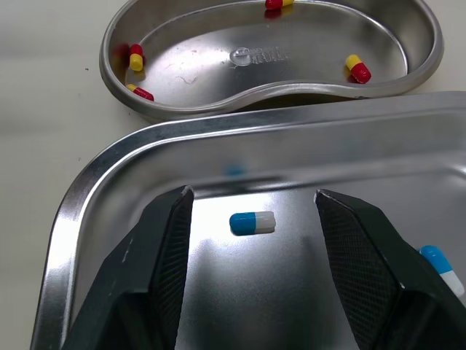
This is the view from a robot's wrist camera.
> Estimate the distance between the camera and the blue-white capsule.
126 millimeters
